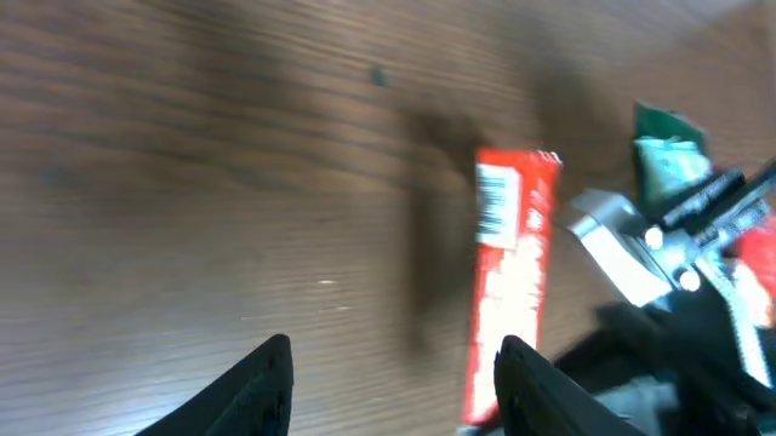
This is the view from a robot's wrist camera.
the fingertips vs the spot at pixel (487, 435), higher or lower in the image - higher
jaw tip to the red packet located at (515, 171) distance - 116 mm
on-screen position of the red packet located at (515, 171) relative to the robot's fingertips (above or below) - above
